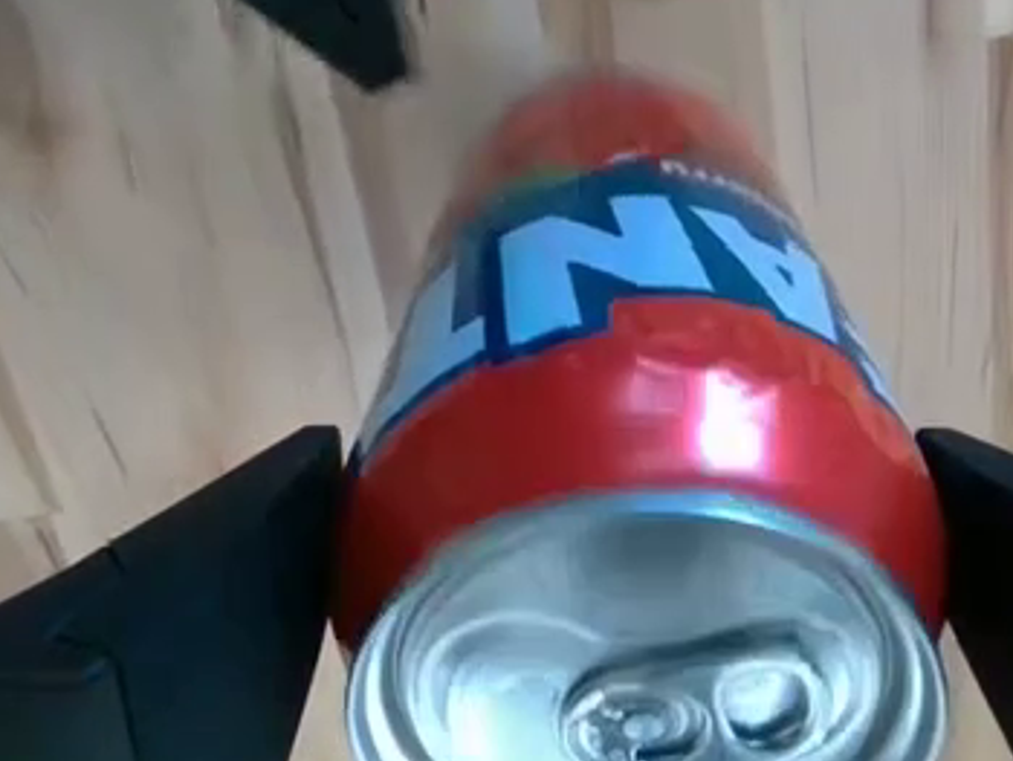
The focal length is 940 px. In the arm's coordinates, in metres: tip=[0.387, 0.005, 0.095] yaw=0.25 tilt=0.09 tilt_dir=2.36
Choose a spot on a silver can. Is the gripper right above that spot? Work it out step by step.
Silver can: pixel (649, 661)
Going straight down, the gripper lands at: (652, 465)
Gap right in the image ≈ -0.001 m
Gap up in the image ≈ -0.006 m
Image right, in the arm's axes = (cos(yaw), sin(yaw)) = (cos(0.25), sin(0.25)) = (0.969, 0.247)
Image up, in the arm's axes = (-sin(yaw), cos(yaw)) = (-0.247, 0.969)
Move = gap right × image right + gap up × image up = -0.001 × (0.969, 0.247) + (-0.006) × (-0.247, 0.969) = (0.001, -0.006) m
New position = tip + move = (0.387, 0.005) + (0.001, -0.006) = (0.388, -0.001) m
Distance to move = √(0.001² + (-0.006)²) = 0.006 m
Lined up (within 0.02 m)? 0.006 < 0.02, so yes
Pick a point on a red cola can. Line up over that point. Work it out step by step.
Red cola can: pixel (638, 606)
Going straight down, the gripper lands at: (652, 465)
Gap right in the image ≈ -0.002 m
Gap up in the image ≈ 0.000 m
Image right, in the arm's axes = (cos(yaw), sin(yaw)) = (cos(0.25), sin(0.25)) = (0.969, 0.247)
Image up, in the arm's axes = (-sin(yaw), cos(yaw)) = (-0.247, 0.969)
Move = gap right × image right + gap up × image up = -0.002 × (0.969, 0.247) + 0.000 × (-0.247, 0.969) = (-0.002, 0.000) m
New position = tip + move = (0.387, 0.005) + (-0.002, 0.000) = (0.385, 0.005) m
Distance to move = √((-0.002)² + 0.000²) = 0.002 m
Lined up to begin with (within 0.02 m)? 0.002 < 0.02, so yes
